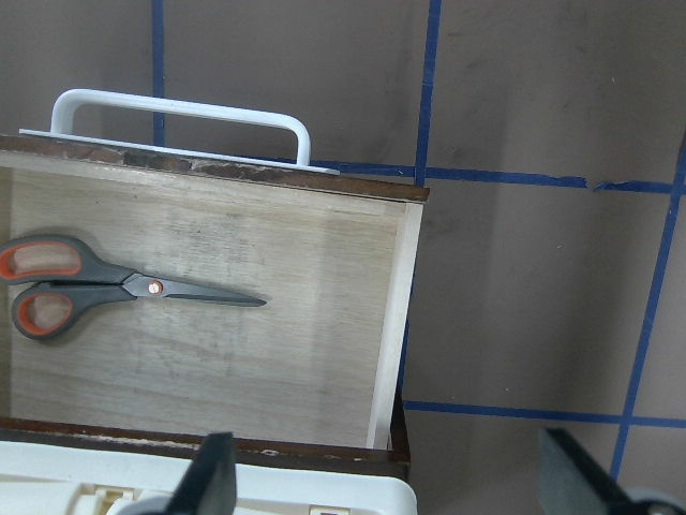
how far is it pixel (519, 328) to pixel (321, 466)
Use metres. 0.275 metres
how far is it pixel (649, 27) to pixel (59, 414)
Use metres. 0.580 metres
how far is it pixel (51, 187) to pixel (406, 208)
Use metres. 0.249 metres
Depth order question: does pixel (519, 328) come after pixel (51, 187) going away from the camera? yep
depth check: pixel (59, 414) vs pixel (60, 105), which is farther pixel (59, 414)
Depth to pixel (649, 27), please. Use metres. 0.425 metres
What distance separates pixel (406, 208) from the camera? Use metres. 0.298 metres
